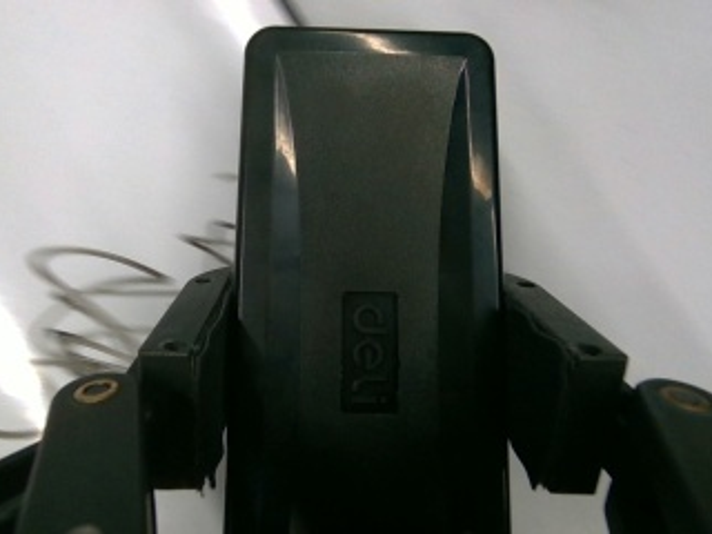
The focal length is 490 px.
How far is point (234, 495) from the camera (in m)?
0.073
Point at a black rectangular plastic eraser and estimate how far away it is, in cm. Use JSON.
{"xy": [366, 434], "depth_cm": 7.3}
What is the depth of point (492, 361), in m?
0.076
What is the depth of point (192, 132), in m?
0.118
